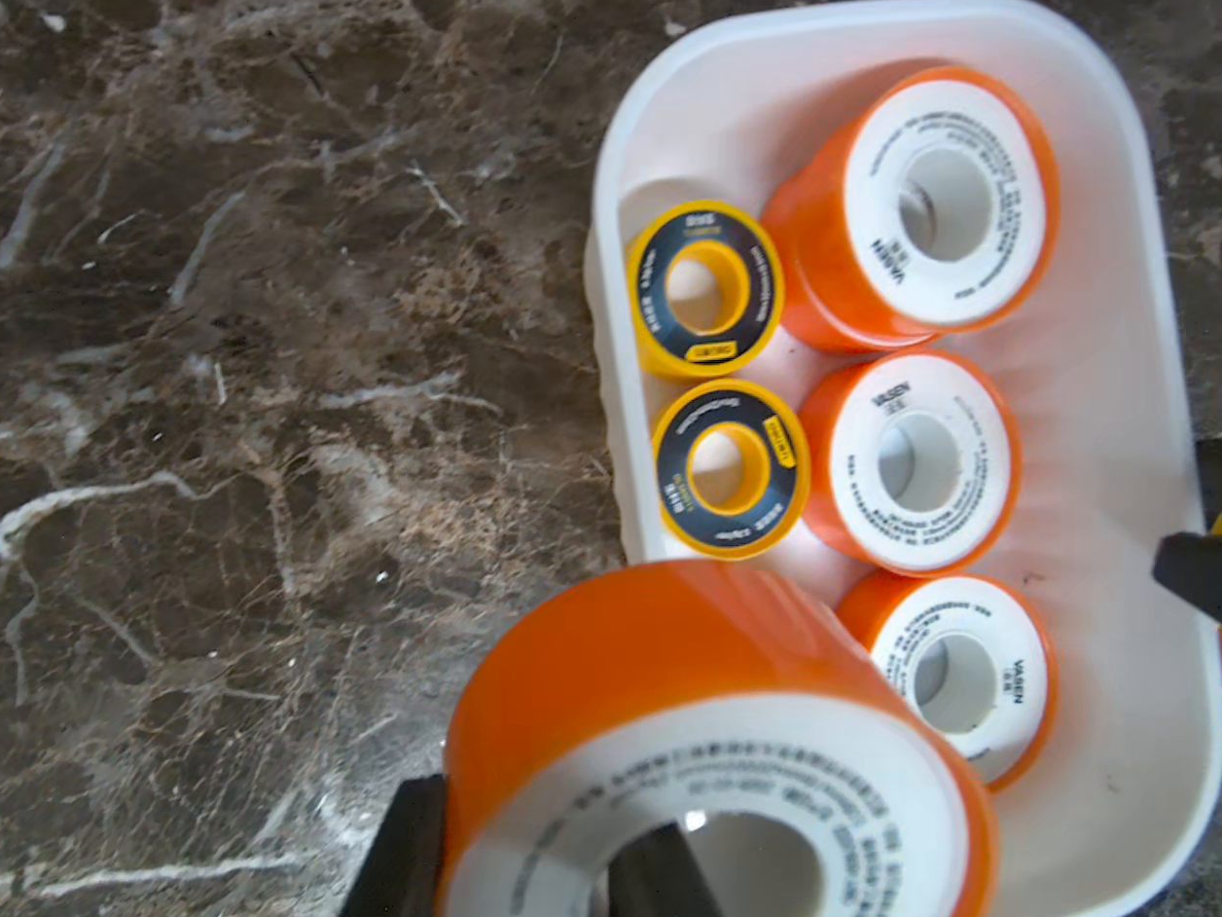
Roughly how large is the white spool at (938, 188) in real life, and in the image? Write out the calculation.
Actual size ≈ 6.7 cm
Edge pixels: (903, 89), (984, 317)
Size in the image = √((984 − 903)² + (317 − 89)²) = 242 px
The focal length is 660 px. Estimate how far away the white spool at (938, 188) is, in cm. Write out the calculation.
Distance from the camera = focal length × actual size ÷ size in the image = 660 × 6.7 ÷ 242 = 18.3 cm
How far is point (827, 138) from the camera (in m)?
0.22
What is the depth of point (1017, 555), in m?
0.23
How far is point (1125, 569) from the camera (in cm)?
19.6
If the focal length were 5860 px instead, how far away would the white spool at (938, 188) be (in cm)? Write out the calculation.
Distance from the camera = focal length × actual size ÷ size in the image = 5860 × 6.7 ÷ 242 = 162.2 cm
